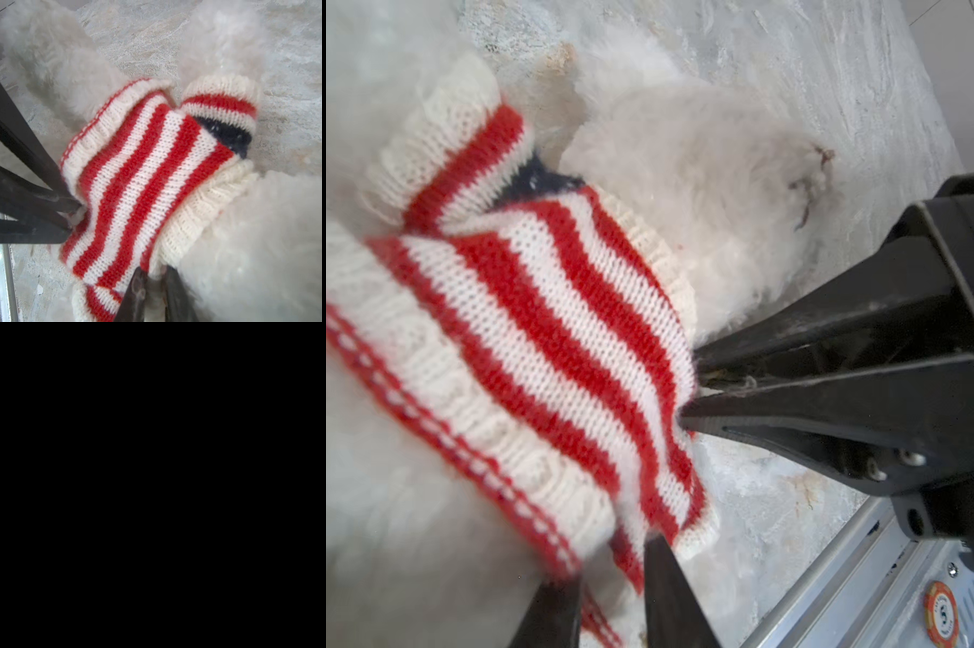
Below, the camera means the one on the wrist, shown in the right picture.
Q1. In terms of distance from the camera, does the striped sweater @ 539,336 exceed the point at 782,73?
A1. nope

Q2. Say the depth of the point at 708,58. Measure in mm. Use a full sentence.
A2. From where the picture was taken, the point at 708,58 is about 288 millimeters away.

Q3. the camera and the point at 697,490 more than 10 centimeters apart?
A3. yep

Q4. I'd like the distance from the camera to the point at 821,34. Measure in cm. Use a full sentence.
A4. The point at 821,34 sits 39.8 centimeters from the camera.

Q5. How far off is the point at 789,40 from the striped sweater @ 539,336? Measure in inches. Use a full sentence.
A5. From the striped sweater @ 539,336 to the point at 789,40 it is 15.7 inches.

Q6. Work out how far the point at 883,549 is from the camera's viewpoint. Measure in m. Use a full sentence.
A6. From where the picture was taken, the point at 883,549 is about 0.261 meters away.

